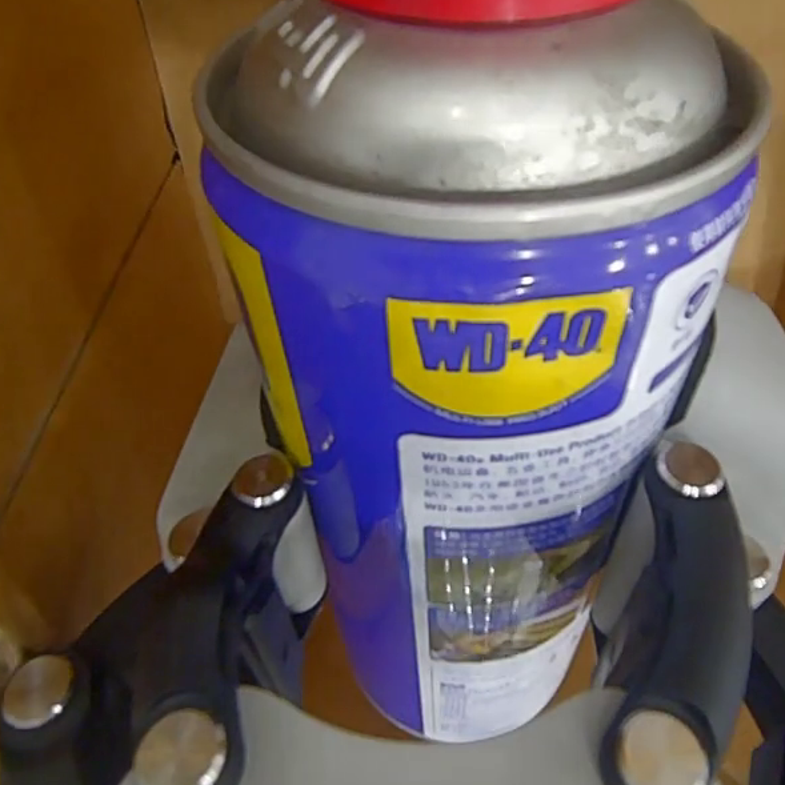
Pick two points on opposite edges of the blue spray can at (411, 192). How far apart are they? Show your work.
Physical span ≈ 5.7 cm
Opposite edges: (204, 192), (753, 192)
Span in pixels = 753 − 204 = 549 px
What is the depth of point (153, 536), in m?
0.127
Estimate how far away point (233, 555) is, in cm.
8.1
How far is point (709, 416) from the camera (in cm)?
9.3
